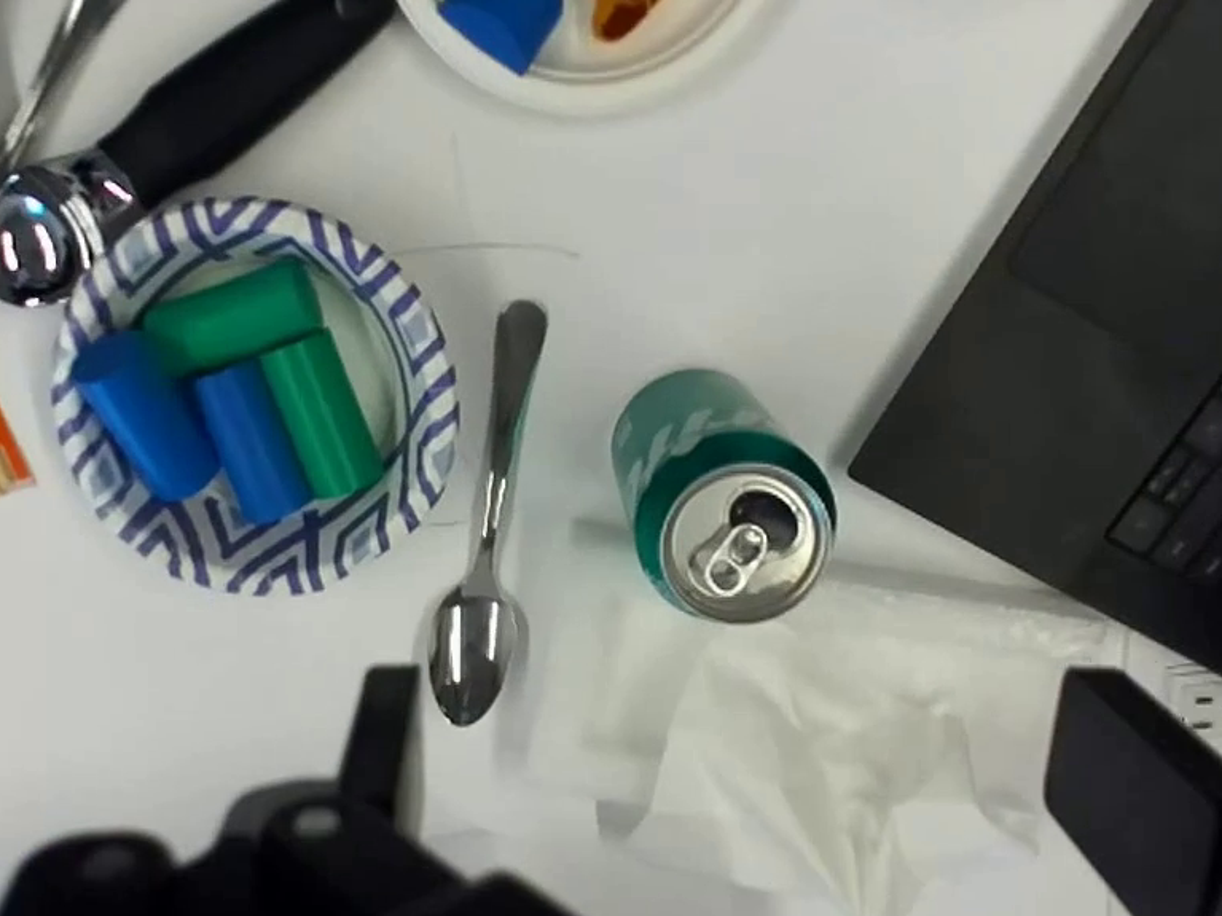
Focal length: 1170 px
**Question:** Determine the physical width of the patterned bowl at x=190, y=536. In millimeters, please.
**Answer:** About 151 millimeters.

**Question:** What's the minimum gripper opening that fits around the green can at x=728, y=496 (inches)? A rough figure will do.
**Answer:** I'd put it at 2 inches.

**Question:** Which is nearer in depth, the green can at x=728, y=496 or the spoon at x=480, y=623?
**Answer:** Pretty sure it's the green can.

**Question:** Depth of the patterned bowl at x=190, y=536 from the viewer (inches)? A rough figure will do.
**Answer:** Somewhere near 18 inches.

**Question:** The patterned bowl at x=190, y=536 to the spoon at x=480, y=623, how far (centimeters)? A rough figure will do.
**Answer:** They're about 12 centimeters apart.

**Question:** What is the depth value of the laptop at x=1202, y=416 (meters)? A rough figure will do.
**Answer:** About 0.47 meters from the camera.

